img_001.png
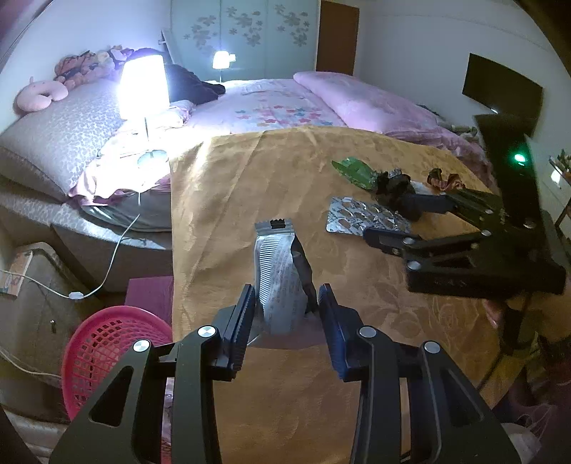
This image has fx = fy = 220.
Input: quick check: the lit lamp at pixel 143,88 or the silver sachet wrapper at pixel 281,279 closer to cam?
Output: silver sachet wrapper
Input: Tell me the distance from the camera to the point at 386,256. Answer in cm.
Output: 19.4
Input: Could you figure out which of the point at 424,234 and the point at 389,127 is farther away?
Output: point at 389,127
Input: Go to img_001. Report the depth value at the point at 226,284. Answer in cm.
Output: 16.5
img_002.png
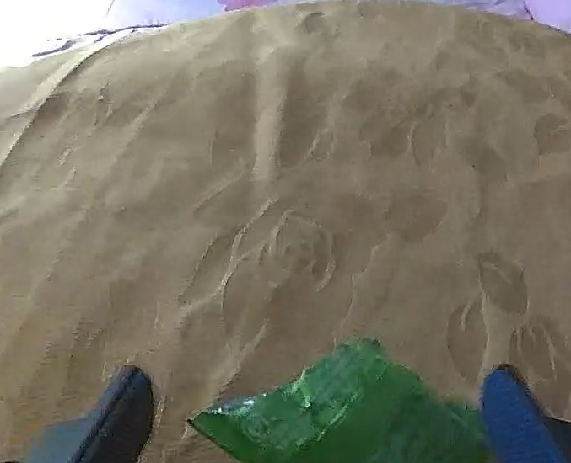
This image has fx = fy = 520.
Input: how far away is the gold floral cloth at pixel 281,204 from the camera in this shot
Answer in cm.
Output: 16.3
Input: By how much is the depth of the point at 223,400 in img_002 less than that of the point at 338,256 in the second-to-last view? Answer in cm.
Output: 6.4
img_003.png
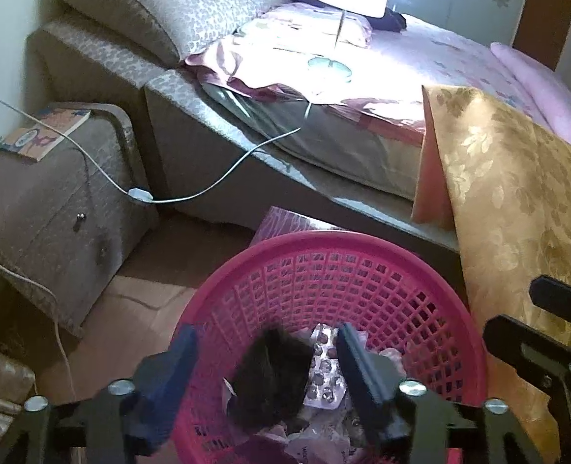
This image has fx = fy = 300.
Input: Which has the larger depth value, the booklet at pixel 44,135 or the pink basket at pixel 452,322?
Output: booklet
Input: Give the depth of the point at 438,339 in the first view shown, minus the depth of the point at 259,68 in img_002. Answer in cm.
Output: -6.5
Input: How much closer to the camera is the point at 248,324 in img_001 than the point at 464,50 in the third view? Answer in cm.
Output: 107.0
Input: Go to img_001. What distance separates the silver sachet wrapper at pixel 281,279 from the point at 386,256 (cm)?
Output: 13.4
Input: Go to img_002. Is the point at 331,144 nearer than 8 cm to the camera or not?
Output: nope
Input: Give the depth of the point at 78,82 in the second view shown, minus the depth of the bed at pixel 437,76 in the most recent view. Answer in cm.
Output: -55.4
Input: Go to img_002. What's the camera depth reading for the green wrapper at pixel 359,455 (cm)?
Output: 10.1
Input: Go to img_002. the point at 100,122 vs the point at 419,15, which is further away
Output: point at 419,15
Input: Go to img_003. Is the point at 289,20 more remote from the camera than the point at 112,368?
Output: yep
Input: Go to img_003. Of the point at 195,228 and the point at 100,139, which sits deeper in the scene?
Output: point at 195,228
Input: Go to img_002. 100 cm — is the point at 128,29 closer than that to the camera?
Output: yep
